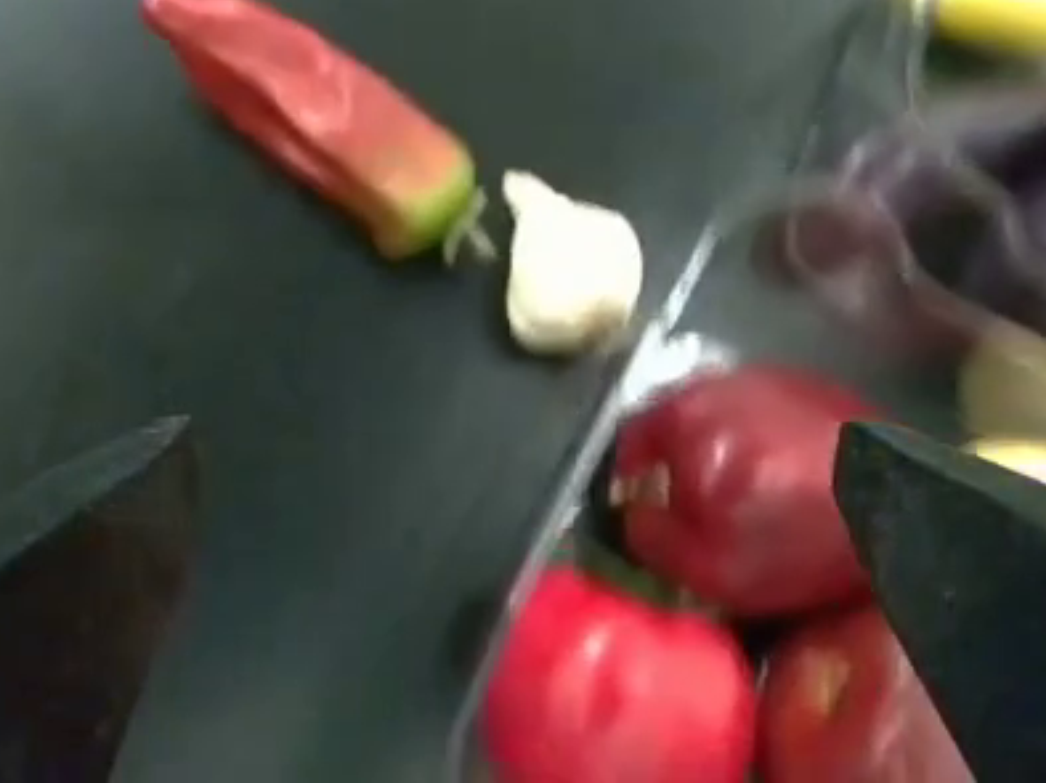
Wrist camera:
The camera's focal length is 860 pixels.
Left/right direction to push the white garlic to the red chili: left.
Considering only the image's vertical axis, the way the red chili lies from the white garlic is up.
